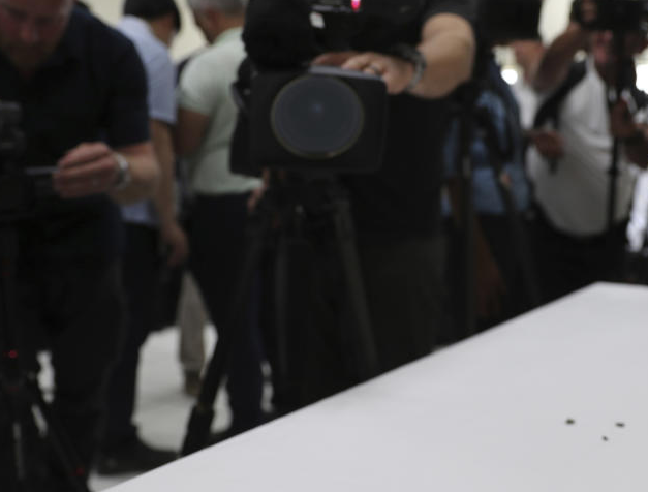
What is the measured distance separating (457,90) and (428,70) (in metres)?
0.64

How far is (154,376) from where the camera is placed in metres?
3.36

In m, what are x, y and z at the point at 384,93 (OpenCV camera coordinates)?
(0.07, -0.17, 0.92)

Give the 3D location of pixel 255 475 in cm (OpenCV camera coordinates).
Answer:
(-5, 18, 66)

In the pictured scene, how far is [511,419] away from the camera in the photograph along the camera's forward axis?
78 cm

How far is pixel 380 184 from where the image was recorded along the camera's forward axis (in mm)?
1367

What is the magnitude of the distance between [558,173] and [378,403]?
201cm

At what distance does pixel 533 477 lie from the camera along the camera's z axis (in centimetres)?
65

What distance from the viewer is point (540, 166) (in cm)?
274

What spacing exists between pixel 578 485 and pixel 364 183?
2.60 feet

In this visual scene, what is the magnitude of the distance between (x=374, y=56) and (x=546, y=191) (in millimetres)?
1798

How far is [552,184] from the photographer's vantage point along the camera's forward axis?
8.80 ft

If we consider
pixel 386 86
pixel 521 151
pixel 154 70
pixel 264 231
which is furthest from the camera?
pixel 521 151

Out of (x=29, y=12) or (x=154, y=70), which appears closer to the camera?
(x=29, y=12)

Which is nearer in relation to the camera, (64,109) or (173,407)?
(64,109)

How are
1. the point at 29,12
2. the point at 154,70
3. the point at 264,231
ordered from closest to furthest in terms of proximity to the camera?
the point at 264,231, the point at 29,12, the point at 154,70

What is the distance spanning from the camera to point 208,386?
1.06 m

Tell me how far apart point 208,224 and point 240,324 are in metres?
1.23

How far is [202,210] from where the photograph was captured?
2.26 m

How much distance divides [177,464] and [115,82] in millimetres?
1009

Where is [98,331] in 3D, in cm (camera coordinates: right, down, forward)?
(-41, 16, 158)

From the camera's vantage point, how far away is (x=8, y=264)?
4.09 ft
